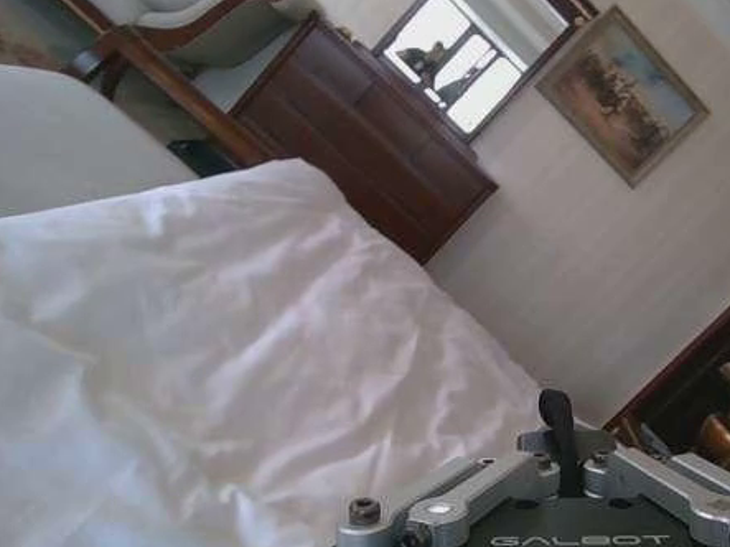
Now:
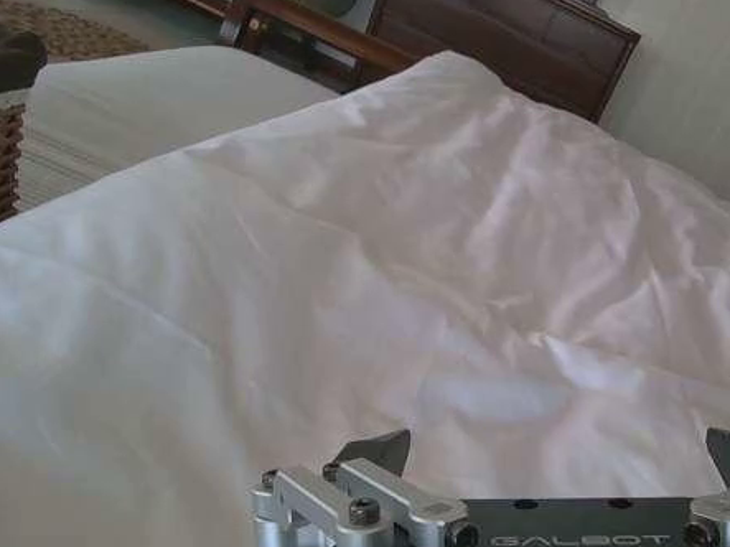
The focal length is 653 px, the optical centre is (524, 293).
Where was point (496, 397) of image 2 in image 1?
out of view
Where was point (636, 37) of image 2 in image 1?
[495, 186]
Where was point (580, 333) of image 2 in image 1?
[277, 492]
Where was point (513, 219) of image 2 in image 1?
[270, 360]
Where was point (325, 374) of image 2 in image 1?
out of view
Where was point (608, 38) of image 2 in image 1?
[470, 179]
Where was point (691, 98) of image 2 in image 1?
[531, 251]
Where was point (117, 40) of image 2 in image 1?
out of view
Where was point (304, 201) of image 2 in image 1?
[45, 315]
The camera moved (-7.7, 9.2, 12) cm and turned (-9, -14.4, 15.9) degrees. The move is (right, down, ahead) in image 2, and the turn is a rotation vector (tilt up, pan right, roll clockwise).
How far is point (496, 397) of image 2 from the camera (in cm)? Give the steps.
Match in image 1: out of view, so can't triangulate
Estimated depth ≈ 43.8 cm
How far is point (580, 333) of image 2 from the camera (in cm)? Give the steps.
Match in image 1: (277, 492)
Lens distortion: small
Corrected for the turn = (277, 492) rotated by (9, 14.4, -15.9) degrees = (500, 411)
Shift in x = 500 - 580 = -80 px
Pixels from centre = 500 - 524 = -24 px
Depth = (focal length · move right - pixels from centre · move ahead) / shift = (653 · (-7.7) - (-24) · 12) / (-80) = (-5028.1 - (-288)) / (-80) = -4740.1 / (-80) = 59.3 cm
